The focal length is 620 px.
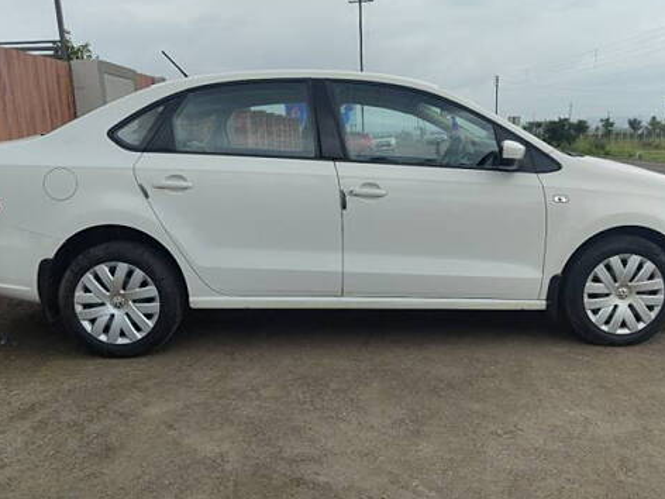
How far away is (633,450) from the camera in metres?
2.71

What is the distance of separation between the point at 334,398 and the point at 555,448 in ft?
3.71

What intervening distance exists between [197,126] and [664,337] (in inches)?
132

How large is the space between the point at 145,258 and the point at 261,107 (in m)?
1.15

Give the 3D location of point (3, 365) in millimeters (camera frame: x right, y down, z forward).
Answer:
(-1966, 696, 3775)

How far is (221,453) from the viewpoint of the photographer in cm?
276

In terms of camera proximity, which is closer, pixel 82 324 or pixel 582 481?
pixel 582 481

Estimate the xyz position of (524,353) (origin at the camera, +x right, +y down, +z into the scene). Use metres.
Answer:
(1.21, 0.65, 3.83)

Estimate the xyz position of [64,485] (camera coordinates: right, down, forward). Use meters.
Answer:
(-1.09, 0.96, 2.54)

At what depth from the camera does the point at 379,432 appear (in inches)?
115

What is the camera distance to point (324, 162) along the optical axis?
12.2ft

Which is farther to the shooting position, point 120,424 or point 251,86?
point 251,86

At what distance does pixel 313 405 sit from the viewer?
320 cm

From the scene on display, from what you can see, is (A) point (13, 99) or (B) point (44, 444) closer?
(B) point (44, 444)

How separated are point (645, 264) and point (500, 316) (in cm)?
114

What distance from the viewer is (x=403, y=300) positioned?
12.5 feet

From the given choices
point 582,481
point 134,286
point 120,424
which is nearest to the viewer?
point 582,481

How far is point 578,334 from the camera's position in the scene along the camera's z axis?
395cm

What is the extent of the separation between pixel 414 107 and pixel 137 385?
7.58 ft

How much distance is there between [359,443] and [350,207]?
1.43m

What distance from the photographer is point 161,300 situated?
375 cm

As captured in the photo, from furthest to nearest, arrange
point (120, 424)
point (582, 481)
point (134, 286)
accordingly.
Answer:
point (134, 286) → point (120, 424) → point (582, 481)

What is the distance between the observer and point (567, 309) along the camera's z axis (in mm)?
3891
